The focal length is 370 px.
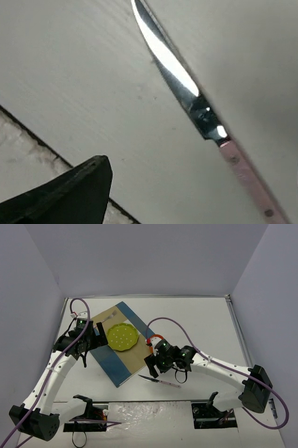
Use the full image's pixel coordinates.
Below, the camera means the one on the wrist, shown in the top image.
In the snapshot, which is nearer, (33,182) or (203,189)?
(203,189)

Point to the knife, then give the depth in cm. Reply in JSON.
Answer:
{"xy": [206, 117], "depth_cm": 25.1}

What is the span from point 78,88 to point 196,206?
12.1 cm

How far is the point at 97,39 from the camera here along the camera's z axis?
0.853ft

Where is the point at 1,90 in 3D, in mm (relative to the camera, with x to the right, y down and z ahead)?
(-110, -16, 296)

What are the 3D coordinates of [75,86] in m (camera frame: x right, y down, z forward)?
(-0.052, -0.019, 0.275)

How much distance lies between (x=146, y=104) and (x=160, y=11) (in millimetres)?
63

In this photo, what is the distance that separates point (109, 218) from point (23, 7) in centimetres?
16.8

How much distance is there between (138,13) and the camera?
9.67 inches

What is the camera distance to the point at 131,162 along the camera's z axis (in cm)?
27.9

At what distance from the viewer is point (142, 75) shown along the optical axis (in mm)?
257

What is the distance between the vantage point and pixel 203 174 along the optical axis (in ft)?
0.865

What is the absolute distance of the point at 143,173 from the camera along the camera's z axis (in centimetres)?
27.9

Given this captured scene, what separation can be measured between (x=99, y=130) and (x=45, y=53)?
67 mm

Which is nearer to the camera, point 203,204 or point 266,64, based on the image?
point 266,64

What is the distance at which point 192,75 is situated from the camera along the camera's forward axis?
0.246 m

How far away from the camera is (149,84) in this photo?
257 mm

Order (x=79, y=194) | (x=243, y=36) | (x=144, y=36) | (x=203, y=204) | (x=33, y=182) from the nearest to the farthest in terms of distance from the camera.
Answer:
(x=79, y=194), (x=243, y=36), (x=144, y=36), (x=203, y=204), (x=33, y=182)
